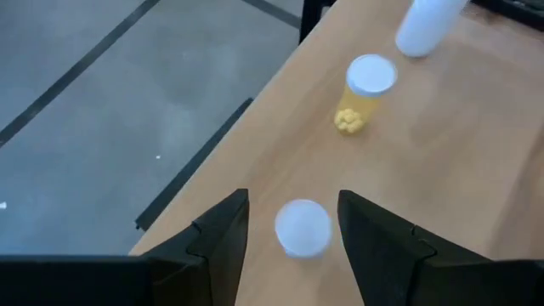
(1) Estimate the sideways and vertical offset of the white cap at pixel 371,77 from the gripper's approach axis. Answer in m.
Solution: Right by 0.045 m / up by 0.044 m.
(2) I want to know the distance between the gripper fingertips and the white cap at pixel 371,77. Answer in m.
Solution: 0.090 m.
